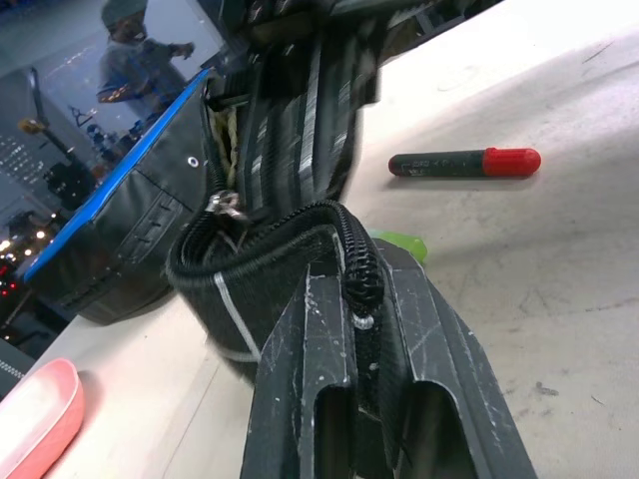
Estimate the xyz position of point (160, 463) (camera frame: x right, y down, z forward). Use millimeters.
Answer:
(-99, 137, 239)

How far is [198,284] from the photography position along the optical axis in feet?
0.392

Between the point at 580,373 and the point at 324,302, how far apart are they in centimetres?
12.5

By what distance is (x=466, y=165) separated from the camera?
26.8 cm

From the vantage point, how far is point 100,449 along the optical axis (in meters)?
0.289

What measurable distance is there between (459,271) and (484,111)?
0.183 metres

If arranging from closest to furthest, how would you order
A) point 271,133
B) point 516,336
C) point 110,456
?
point 271,133, point 516,336, point 110,456

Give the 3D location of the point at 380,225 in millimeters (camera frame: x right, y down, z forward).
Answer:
(44, -12, 293)

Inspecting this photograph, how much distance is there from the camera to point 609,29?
313mm

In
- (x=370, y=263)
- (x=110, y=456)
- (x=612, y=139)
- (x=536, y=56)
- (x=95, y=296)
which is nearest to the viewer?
(x=370, y=263)

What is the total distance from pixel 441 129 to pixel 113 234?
0.319 metres

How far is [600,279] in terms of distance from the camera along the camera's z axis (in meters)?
0.165

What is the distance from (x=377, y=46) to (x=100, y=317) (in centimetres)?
46.7

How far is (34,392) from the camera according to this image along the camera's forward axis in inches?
14.48

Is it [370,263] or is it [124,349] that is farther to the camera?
[124,349]

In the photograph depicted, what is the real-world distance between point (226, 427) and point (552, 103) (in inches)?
12.25

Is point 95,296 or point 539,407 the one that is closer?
point 539,407

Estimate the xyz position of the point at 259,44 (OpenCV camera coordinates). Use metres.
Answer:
(-0.022, -0.069, 0.138)

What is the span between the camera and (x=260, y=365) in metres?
0.065

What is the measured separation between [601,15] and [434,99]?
0.494 feet

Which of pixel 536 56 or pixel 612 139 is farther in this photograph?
pixel 536 56

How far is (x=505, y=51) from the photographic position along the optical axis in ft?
1.306

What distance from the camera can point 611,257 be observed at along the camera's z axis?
0.557 feet
